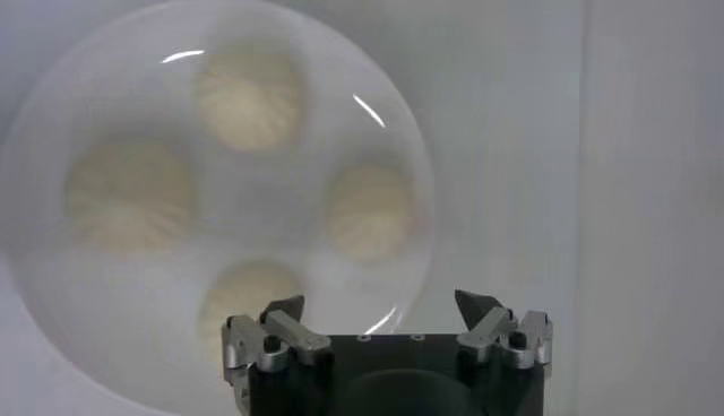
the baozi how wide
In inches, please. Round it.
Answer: Around 3 inches, I'd say.
